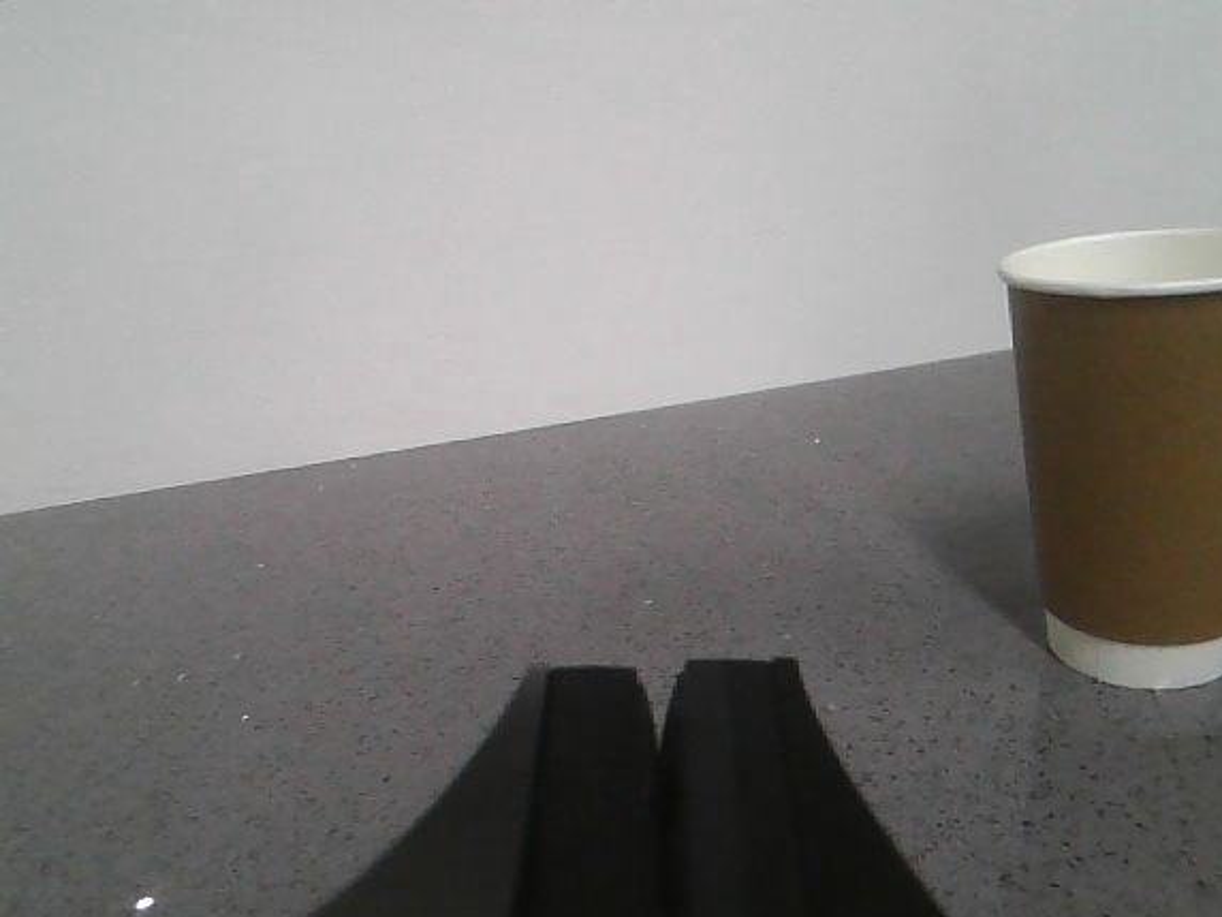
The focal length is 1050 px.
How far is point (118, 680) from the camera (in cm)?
40.9
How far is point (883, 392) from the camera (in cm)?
66.5
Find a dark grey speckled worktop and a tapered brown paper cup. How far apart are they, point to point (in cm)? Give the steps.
Dark grey speckled worktop: at (321, 599), depth: about 46.0 cm
Tapered brown paper cup: at (1156, 460), depth: about 30.1 cm
Offset in the image plane: about 29.4 cm
Depth offset = 46.0 - 30.1 = 15.9 cm
Total distance = sqrt(offset in the image plane^2 + depth offset^2) = sqrt(29.4^2 + 15.9^2) = 33.4 cm
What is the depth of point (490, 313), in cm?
65.9
